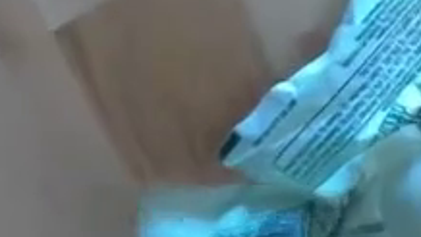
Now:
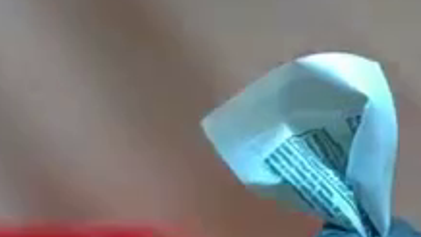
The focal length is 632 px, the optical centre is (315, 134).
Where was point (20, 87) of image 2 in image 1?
out of view
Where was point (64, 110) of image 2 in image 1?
out of view
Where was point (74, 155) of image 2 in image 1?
out of view
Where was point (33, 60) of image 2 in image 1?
out of view
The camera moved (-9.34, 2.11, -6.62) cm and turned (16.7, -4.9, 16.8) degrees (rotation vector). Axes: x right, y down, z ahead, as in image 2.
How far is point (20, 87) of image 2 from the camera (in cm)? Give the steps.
In image 1: out of view, so can't triangulate
Estimated depth ≈ 21.6 cm
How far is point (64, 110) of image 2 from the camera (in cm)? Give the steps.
In image 1: out of view, so can't triangulate
Estimated depth ≈ 21.3 cm
